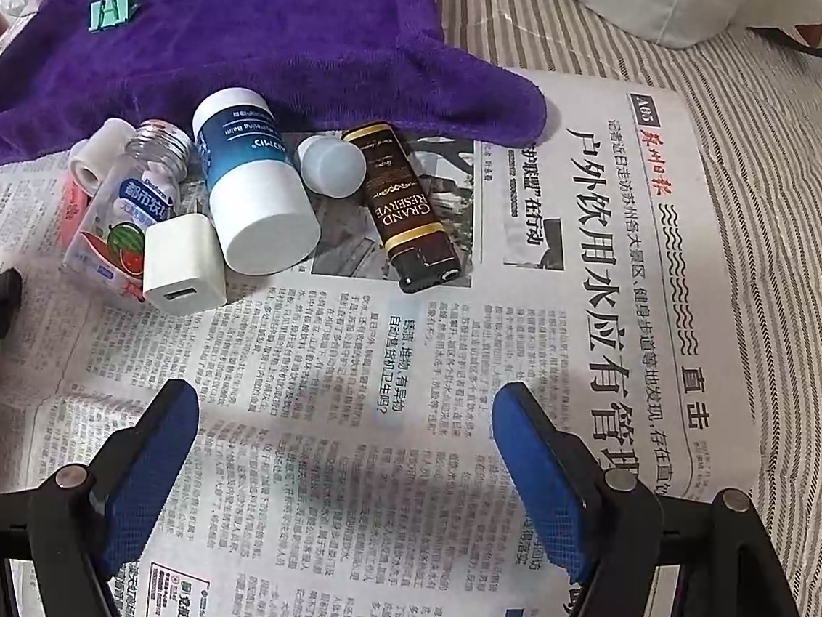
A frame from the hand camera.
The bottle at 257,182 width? It's about 33 mm across.
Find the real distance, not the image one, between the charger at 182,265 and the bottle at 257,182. 39 mm
